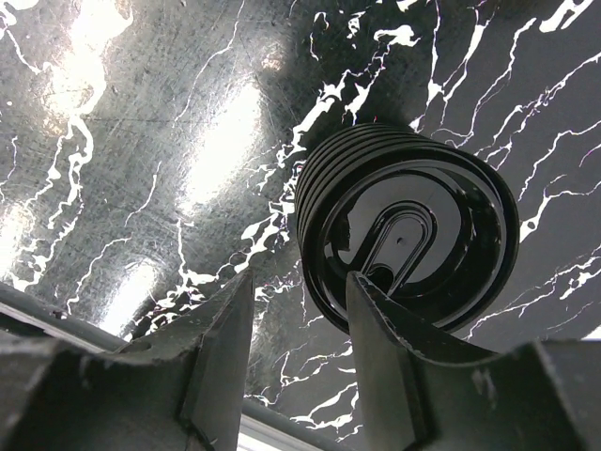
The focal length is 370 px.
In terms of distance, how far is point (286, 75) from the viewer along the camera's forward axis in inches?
7.92

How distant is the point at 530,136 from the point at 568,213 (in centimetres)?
6.5

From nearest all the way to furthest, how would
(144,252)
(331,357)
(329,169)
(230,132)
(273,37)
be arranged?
(329,169), (273,37), (230,132), (144,252), (331,357)

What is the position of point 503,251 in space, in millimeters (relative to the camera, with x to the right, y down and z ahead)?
(89, 10, 163)

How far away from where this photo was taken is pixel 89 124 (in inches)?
8.33

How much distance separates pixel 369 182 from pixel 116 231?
18.0 centimetres

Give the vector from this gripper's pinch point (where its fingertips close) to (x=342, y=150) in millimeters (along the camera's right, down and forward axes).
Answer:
(20, -57, 26)

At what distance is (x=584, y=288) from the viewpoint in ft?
0.89

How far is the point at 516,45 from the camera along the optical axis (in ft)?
0.64

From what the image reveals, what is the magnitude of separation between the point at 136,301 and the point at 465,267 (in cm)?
22.5

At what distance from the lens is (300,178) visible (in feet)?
0.65

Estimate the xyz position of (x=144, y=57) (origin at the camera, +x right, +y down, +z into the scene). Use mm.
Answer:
(-86, -92, 196)

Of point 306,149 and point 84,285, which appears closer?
point 306,149

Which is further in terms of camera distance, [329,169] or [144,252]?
[144,252]

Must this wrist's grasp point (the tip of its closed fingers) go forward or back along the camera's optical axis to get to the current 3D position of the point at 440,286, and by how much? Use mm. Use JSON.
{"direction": "forward", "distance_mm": 30}

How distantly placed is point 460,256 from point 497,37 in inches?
4.72

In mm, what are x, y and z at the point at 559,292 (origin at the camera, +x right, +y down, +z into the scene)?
(190, 47, 271)

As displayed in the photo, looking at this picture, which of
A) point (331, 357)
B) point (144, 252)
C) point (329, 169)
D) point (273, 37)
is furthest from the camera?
point (331, 357)

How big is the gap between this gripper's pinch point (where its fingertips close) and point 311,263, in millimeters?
9

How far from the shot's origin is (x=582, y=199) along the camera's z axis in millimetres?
237

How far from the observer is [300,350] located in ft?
0.97

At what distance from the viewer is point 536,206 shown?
23.9 cm

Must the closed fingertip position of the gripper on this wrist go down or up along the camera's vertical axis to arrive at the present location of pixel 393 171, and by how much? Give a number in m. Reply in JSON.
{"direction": "up", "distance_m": 0.043}

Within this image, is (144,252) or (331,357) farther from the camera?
(331,357)

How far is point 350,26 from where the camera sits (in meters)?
0.19

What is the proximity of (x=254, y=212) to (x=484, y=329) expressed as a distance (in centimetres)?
20.1

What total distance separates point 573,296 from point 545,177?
106 millimetres
